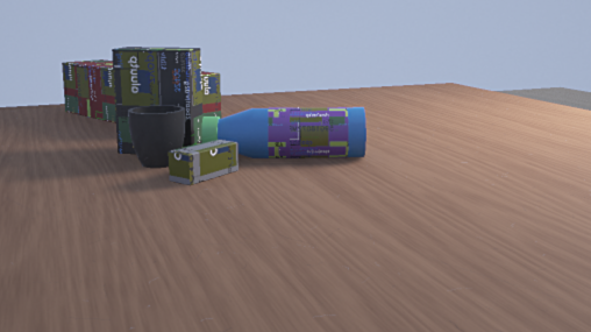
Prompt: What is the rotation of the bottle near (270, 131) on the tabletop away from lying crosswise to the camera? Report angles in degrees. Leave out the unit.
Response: 1

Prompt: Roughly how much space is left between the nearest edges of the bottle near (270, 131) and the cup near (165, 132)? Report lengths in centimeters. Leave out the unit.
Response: 1.4

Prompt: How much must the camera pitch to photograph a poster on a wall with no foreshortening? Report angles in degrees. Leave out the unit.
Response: 14

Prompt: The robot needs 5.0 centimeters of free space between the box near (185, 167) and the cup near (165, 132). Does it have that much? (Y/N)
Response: N.

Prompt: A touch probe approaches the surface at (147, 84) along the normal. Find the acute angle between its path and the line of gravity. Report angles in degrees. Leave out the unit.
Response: 90

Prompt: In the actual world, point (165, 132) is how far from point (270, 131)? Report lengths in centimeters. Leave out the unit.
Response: 8.6

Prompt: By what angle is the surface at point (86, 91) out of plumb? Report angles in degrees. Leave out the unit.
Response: 0

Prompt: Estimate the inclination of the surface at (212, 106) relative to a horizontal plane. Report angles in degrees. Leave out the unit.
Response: 90

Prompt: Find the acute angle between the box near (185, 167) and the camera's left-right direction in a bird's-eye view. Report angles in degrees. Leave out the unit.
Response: 53

